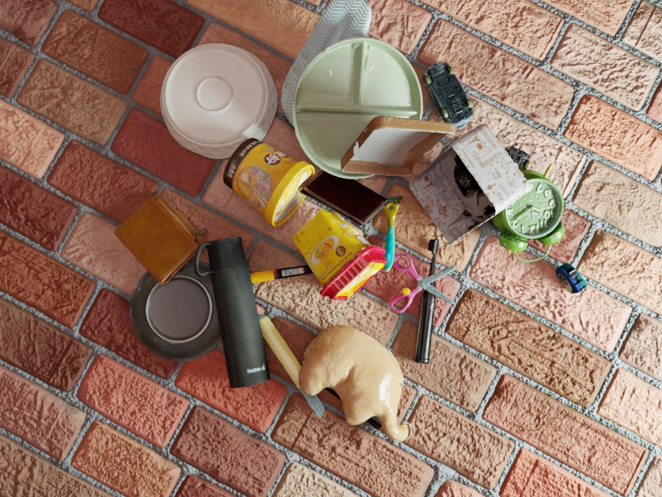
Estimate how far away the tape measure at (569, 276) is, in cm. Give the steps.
Opposite edges: (558, 265), (582, 290)
Actual span across the line of sight ≈ 5.8 cm
Span in the image = √((582 − 558)² + (290 − 265)²) = 35 px
Focal length ≈ 630 px
Distance from the camera = focal length × actual span ÷ span in the image = 630 × 5.8 ÷ 35 = 104.4 cm
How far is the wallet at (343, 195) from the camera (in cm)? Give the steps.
Opposite edges: (312, 177), (375, 214)
Actual span across the line of sight ≈ 12.2 cm
Span in the image = √((375 − 312)² + (214 − 177)²) = 73 px
Distance from the camera = focal length × actual span ÷ span in the image = 630 × 12.2 ÷ 73 = 105.3 cm
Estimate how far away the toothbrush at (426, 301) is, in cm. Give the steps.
Opposite edges: (436, 238), (421, 362)
Actual span across the line of sight ≈ 21.2 cm
Span in the image = √((436 − 421)² + (362 − 238)²) = 125 px
Distance from the camera = focal length × actual span ÷ span in the image = 630 × 21.2 ÷ 125 = 106.8 cm
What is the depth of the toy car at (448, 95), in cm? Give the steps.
Opposite edges: (433, 64), (464, 125)
Actual span across the line of sight ≈ 11.8 cm
Span in the image = √((464 − 433)² + (125 − 64)²) = 68 px
Distance from the camera = focal length × actual span ÷ span in the image = 630 × 11.8 ÷ 68 = 109.3 cm
